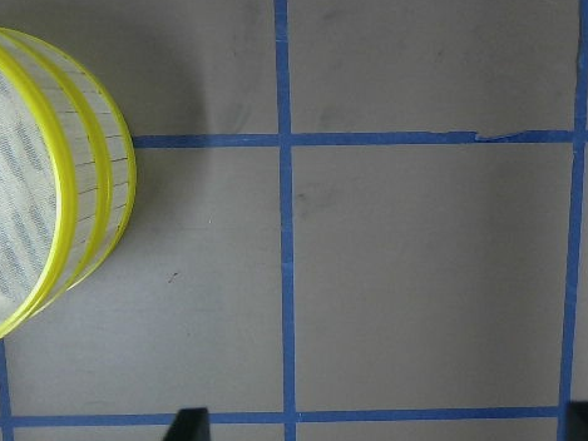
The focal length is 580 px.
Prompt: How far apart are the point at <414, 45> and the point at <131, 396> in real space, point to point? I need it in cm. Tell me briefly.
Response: Somewhere around 37.5cm.

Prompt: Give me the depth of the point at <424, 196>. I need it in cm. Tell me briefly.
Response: Looks like 46.2cm.

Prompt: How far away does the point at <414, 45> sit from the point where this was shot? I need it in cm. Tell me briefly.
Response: Around 44.0cm.

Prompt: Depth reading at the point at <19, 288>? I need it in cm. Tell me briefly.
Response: 40.1cm, roughly.

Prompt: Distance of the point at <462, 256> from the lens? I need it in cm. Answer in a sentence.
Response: The camera is 46.9cm from the point at <462, 256>.

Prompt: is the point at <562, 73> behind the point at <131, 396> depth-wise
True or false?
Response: False.

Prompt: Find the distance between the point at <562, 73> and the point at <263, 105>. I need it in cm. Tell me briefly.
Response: Close to 23.6cm.

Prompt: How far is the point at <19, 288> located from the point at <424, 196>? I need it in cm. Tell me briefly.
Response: Estimated: 30.0cm.

